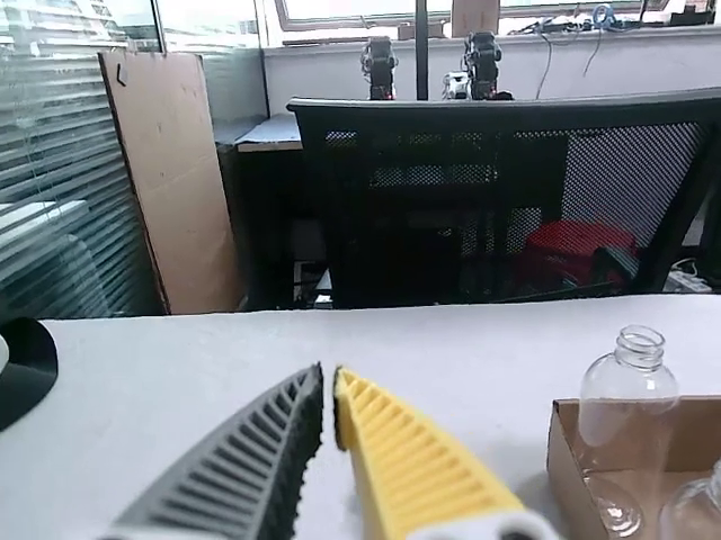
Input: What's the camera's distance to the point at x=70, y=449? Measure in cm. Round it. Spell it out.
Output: thirty-seven centimetres
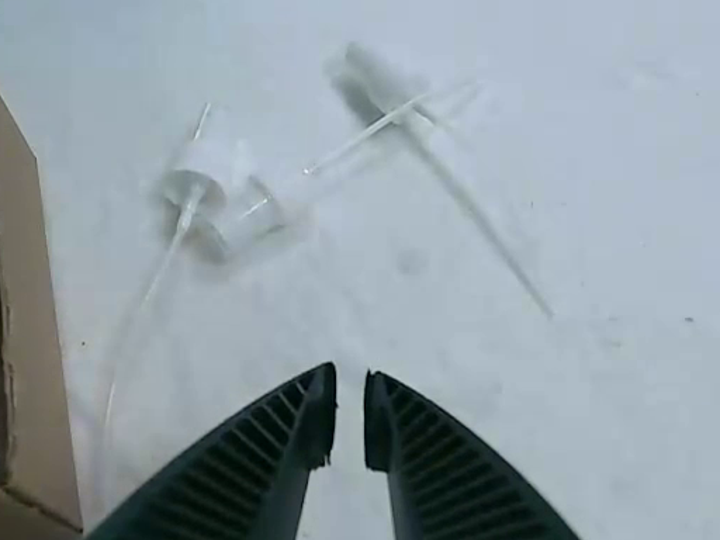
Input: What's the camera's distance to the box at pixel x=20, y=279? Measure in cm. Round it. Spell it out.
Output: twenty centimetres
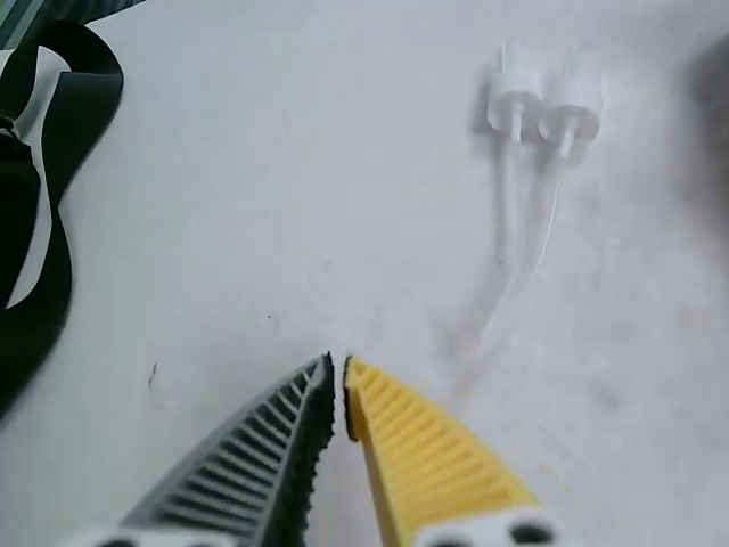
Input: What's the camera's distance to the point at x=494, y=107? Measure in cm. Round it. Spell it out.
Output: twenty-four centimetres
